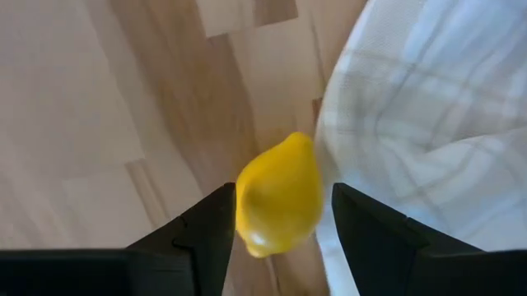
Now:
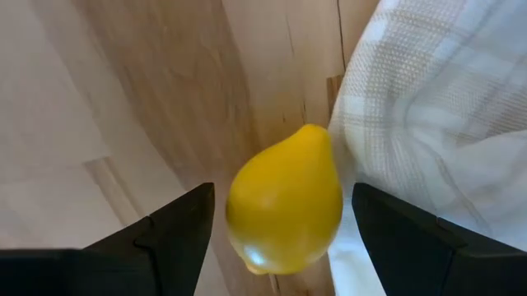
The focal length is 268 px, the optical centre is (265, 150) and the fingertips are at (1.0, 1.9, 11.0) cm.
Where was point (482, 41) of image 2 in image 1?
[425, 70]
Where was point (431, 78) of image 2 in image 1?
[390, 97]
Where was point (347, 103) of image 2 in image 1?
[326, 117]
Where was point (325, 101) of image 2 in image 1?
[311, 117]
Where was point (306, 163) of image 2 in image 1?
[292, 161]
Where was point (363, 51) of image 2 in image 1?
[336, 78]
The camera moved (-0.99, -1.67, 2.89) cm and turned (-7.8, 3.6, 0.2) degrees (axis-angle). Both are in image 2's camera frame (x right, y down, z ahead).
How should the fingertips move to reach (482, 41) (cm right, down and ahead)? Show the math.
In image 1: (425, 70)
Lens distortion: small
Corrected for the turn = (425, 70) rotated by (7.8, -3.6, -0.2) degrees = (410, 31)
Disparity in x = 410 - 482 = -72 px
Pixels from centre = 410 - 265 = 145 px
Depth = (focal length · move right - pixels from centre · move ahead) / disparity = (268 · (-0.99) - 145 · 2.89) / (-72) = (-265.32 - 419.05) / (-72) = -684.37 / (-72) = 9.5 cm
Right of the camera = (x - centre x) · depth / focal length = (482 - 265) · 9.5 / 268 = 7.7 cm
Down from the camera = (y - centre y) · depth / focal length = (41 - 150) · 9.5 / 268 = -3.9 cm
Offset = (right, down, depth) - fingertips = (7.7, -3.9, 9.5) - (1.0, 1.9, 11.0) = (6.7, -5.8, -1.5) cm
Would closing now pinch that exact spot? no
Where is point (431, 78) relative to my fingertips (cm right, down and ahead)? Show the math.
In image 1: (390, 97)
Lens distortion: small
Corrected for the turn = (390, 97) rotated by (7.8, -3.6, -0.2) degrees = (374, 59)
Disparity in x = 374 - 431 = -57 px
Pixels from centre = 374 - 265 = 109 px
Depth = (focal length · move right - pixels from centre · move ahead) / disparity = (268 · (-0.99) - 109 · 2.89) / (-57) = (-265.32 - 315.01) / (-57) = -580.33 / (-57) = 10.2 cm
Right of the camera = (x - centre x) · depth / focal length = (431 - 265) · 10.2 / 268 = 6.3 cm
Down from the camera = (y - centre y) · depth / focal length = (78 - 150) · 10.2 / 268 = -2.7 cm
Offset = (right, down, depth) - fingertips = (6.3, -2.7, 10.2) - (1.0, 1.9, 11.0) = (5.3, -4.6, -0.8) cm
Would closing now pinch that exact spot? no
